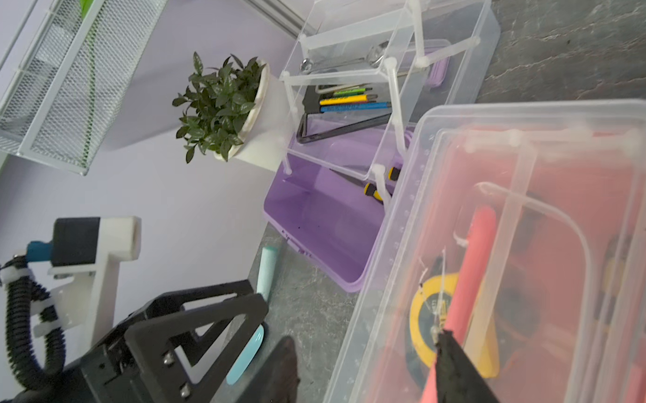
Query: Give the 3D distance separating the spot at (51,182) and the spot at (296,193). A rough figure will do.
Result: 15 in
Query: What is the depth separation between the spot at (110,263) and the spot at (51,182), the farther of the two? A rough figure will do.
Result: 12 in
Query: At what distance from the camera does the spot at (145,165) appear? A rough figure will do.
Result: 24 in
